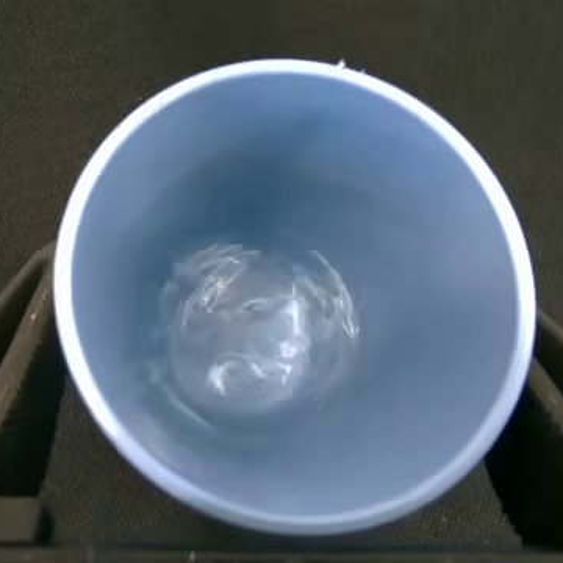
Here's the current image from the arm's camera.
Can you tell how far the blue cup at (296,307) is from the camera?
Approximately 13.5 centimetres.
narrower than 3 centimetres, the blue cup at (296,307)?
No.
